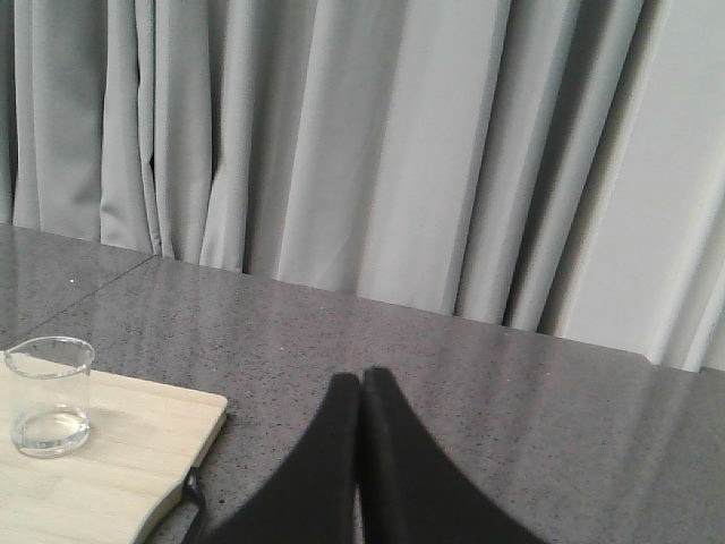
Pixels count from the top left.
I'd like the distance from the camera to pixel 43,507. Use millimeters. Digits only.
309
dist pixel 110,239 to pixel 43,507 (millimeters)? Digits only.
516
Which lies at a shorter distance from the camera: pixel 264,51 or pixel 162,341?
pixel 162,341
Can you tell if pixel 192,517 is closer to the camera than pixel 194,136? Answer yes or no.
Yes.
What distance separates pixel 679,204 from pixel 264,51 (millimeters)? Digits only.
534
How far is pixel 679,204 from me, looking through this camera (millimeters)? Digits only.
668
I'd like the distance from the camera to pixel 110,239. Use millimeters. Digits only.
767
